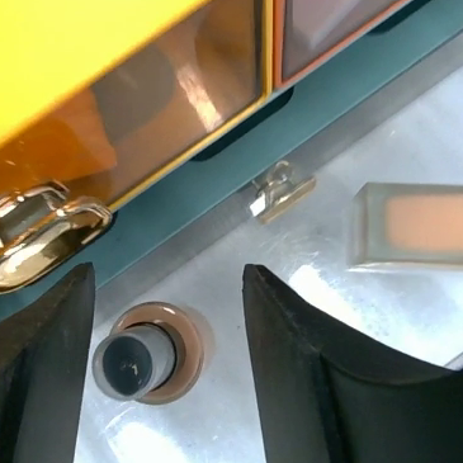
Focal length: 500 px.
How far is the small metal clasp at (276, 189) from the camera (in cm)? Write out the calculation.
Real size ≈ 3.2 cm
Edges: (250, 210), (295, 175)
Apparent size = √((295 - 250)² + (210 - 175)²) = 57 px
Distance from the camera = focal length × real size / apparent size = 500 × 3.2 / 57 = 28.1 cm
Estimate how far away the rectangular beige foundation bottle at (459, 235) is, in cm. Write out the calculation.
Real size ≈ 3.1 cm
Edges: (459, 266), (461, 186)
Apparent size = √((461 - 459)² + (266 - 186)²) = 80 px
Distance from the camera = focal length × real size / apparent size = 500 × 3.1 / 80 = 19.4 cm
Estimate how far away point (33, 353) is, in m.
0.083
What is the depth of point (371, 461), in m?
0.057
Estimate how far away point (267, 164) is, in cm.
24.2
